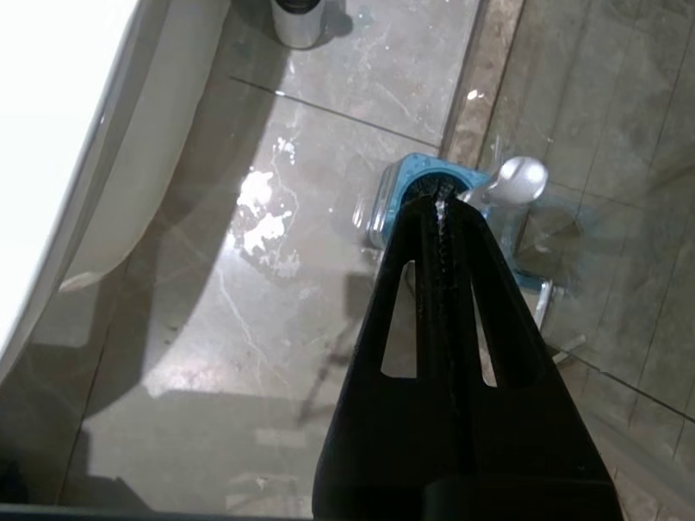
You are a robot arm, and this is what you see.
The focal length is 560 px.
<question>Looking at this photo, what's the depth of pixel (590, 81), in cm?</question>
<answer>Approx. 71.6 cm</answer>
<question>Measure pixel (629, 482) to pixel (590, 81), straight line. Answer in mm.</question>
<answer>Approx. 560 mm</answer>
